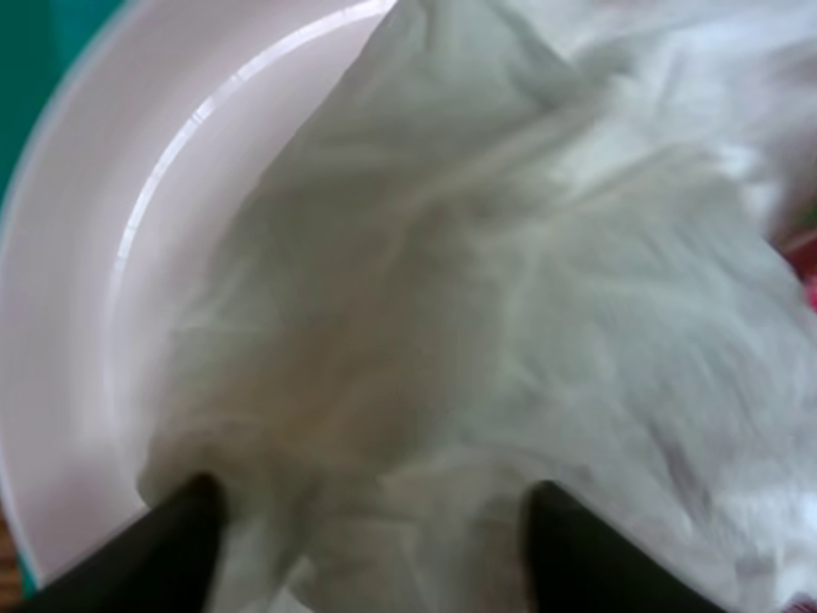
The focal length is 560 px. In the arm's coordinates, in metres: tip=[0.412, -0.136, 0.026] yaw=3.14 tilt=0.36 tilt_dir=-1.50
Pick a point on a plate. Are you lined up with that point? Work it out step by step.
Plate: pixel (199, 79)
Spot straight below the gripper: (376, 453)
Error right in the picture ≈ -0.034 m
Error up in the picture ≈ 0.075 m
Picture right, in the arm's axes = (cos(yaw), sin(yaw)) = (cos(3.14), sin(3.14)) = (-1.000, 0.002)
Picture up, in the arm's axes = (-sin(yaw), cos(yaw)) = (-0.002, -1.000)
Move = error right · picture right + error up · picture up = -0.034 · (-1.000, 0.002) + 0.075 · (-0.002, -1.000) = (0.034, -0.075) m
Goal = tip + move = (0.412, -0.136) + (0.034, -0.075) = (0.446, -0.211) m
Length of the move = √(0.034² + (-0.075)²) = 0.082 m
Lined up (within 0.02 m)? 0.082 ≥ 0.02, so no
